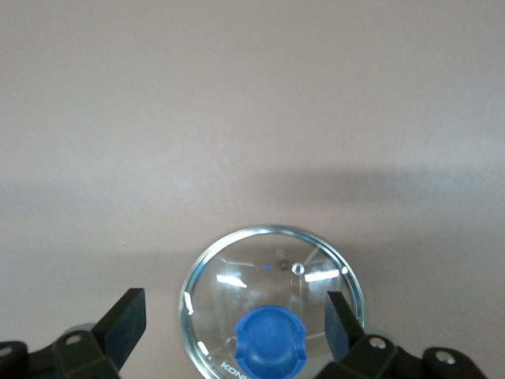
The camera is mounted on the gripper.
(1) In this picture, the blue knob at x=271, y=332 is left of the gripper or right?
Solution: Right
(2) Exercise: find the lateral displacement from the fingertips to the lid at x=253, y=295.
Solution: 0.9 cm right
(3) Would the gripper still be short of the lid at x=253, y=295 after advancing 20 cm in the direction it points? True or false?
Solution: False
(4) Would the blue knob at x=271, y=332 remain out ahead of the end effector after it moves 4 cm forward? True or false?
Solution: True
